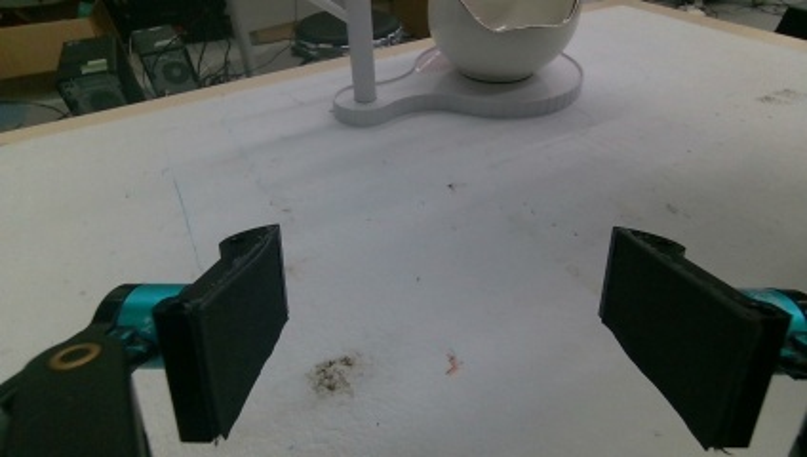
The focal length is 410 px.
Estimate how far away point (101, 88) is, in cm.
122.4
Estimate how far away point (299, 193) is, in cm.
29.3
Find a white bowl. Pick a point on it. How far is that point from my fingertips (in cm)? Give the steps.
Where the fingertips would meet: pixel (438, 256), depth ≈ 11.4 cm
White bowl: pixel (499, 37), depth ≈ 33.7 cm
Ahead = object depth − fingertip depth = 33.7 − 11.4 = 22.3 cm
Right of the fingertips ≈ 6.9 cm
Down from the fingertips ≈ -16.4 cm
Total distance = √(ahead² + right² + down²) = √(22.3² + 6.9² + (-16.4)²) = 28.5 cm
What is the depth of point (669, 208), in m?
0.27
